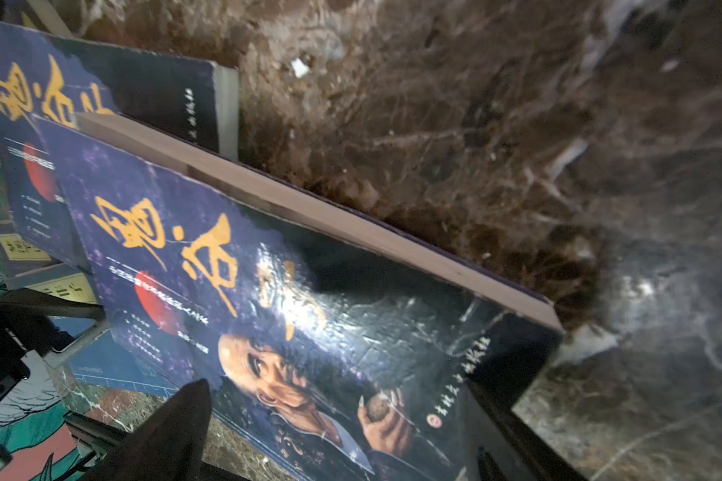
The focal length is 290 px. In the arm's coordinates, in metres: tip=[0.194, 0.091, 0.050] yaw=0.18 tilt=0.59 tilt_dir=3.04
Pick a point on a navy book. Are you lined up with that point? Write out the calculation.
Navy book: at (336, 347)
Spot straight below the gripper: (354, 361)
Gap right in the image ≈ -0.008 m
Gap up in the image ≈ 0.004 m
Image right, in the arm's axes = (cos(yaw), sin(yaw)) = (cos(0.18), sin(0.18)) = (0.984, 0.179)
Image up, in the arm's axes = (-sin(yaw), cos(yaw)) = (-0.179, 0.984)
Move = gap right × image right + gap up × image up = -0.008 × (0.984, 0.179) + 0.004 × (-0.179, 0.984) = (-0.009, 0.003) m
Target = tip + move = (0.194, 0.091) + (-0.009, 0.003) = (0.185, 0.094) m
Distance to move = √((-0.009)² + 0.003²) = 0.009 m
Lined up (within 0.02 m)? 0.009 < 0.02, so yes
